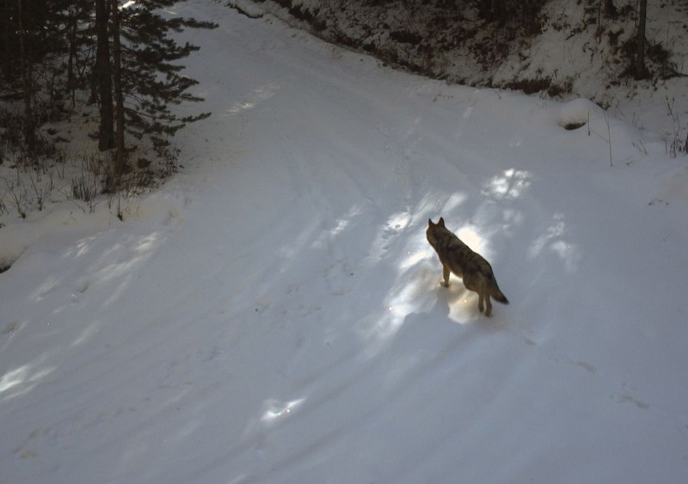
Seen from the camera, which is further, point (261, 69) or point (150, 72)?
point (261, 69)

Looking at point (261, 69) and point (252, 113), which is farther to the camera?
point (261, 69)

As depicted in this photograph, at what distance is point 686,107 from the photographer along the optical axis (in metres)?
10.5

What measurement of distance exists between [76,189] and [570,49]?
42.6ft

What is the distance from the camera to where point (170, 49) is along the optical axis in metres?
11.3

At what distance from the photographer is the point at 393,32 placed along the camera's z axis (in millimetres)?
19266

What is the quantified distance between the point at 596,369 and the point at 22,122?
46.0ft

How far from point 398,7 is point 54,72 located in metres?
12.6

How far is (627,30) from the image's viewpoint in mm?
13156

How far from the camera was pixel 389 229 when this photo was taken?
28.0 ft

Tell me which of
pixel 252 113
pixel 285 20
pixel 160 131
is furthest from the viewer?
pixel 285 20

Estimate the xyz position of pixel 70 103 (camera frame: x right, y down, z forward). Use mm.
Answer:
(-7879, -3995, 14633)

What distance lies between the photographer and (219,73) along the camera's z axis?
1803 centimetres

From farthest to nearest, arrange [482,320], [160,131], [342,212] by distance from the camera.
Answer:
[160,131] → [342,212] → [482,320]

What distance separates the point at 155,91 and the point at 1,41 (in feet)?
16.4

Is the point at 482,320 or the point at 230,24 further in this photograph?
the point at 230,24

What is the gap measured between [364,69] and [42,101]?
9.90 m

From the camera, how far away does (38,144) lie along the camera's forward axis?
1205 cm

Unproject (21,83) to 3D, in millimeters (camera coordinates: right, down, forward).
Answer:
(-9085, -4452, 14266)

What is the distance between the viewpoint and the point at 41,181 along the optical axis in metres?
10.7

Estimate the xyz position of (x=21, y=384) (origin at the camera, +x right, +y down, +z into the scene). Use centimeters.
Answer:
(-395, 175, 621)

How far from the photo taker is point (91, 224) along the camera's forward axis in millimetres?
9461

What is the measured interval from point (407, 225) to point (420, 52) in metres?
11.4
